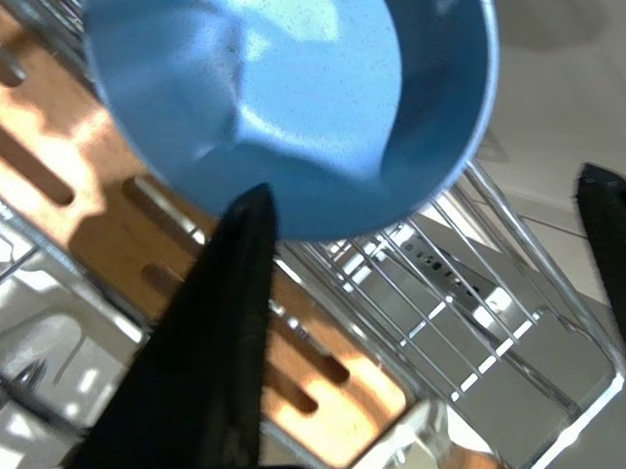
**Find the depth of the spot at pixel (229, 68).**
about 18.4 cm

**How far away from the viewer does the spot at pixel (73, 233) sit?**
about 18.7 cm

**Using depth, how far is the spot at pixel (73, 233) from the spot at pixel (229, 68)?**
about 7.3 cm

**Please report the distance between the lens and the spot at pixel (301, 84).**
about 18.4 cm

**The spot at pixel (395, 135) is how far from the camera?**
about 18.2 cm

**i need the depth for the spot at pixel (286, 339)**
about 20.7 cm

